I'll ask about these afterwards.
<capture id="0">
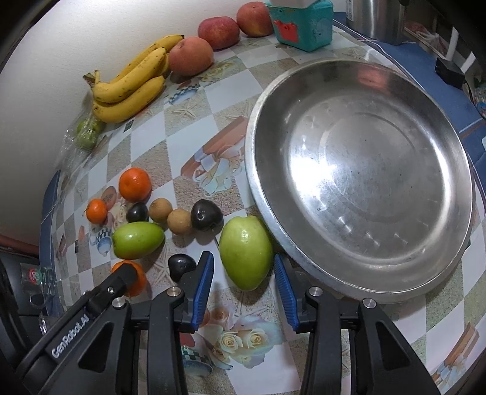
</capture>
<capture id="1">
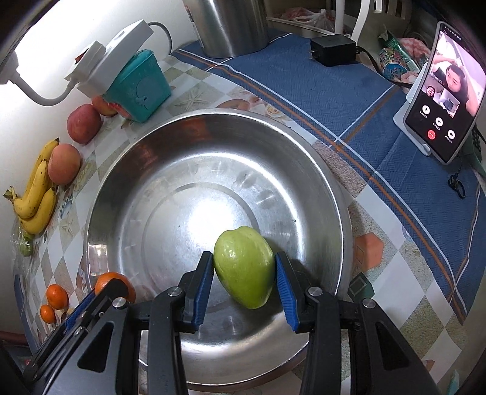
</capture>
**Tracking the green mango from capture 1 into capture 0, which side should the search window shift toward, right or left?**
left

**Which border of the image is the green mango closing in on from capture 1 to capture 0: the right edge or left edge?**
left edge

